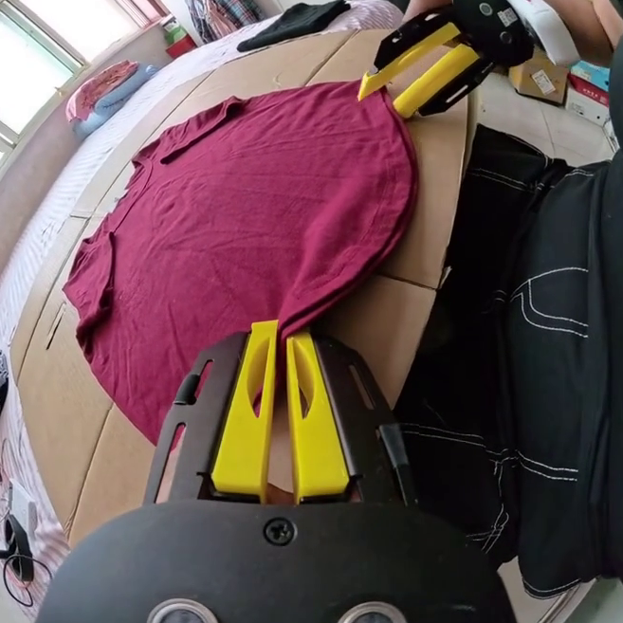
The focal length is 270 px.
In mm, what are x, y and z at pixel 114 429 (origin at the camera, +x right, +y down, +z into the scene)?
(-342, 207, 355)

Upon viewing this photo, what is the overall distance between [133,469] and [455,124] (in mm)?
799

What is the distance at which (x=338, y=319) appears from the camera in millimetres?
314

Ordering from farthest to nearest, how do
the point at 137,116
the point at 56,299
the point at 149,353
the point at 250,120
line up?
the point at 137,116
the point at 56,299
the point at 250,120
the point at 149,353

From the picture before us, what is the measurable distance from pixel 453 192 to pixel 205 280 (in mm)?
388

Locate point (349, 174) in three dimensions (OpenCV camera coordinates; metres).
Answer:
(0.063, -0.209, 0.384)

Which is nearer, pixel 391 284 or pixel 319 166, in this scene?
pixel 391 284

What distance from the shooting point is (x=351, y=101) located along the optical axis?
0.456 metres

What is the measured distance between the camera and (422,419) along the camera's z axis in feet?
1.095

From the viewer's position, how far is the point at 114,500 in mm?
303

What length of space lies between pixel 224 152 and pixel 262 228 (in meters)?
0.291

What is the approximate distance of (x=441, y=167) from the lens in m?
0.353

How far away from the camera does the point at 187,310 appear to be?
0.378 m

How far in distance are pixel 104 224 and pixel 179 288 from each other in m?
0.559

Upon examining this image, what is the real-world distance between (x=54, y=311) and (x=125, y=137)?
1107mm

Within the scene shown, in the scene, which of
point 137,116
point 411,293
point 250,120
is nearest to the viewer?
point 411,293

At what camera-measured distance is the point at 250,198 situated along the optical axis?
1.407ft

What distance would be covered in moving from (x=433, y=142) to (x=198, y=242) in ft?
1.427

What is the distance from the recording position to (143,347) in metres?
0.382

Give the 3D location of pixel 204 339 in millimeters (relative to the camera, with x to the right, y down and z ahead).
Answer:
(-148, 39, 348)

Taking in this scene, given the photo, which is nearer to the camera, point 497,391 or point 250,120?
point 497,391

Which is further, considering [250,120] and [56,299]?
[56,299]

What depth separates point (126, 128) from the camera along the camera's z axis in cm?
131.8
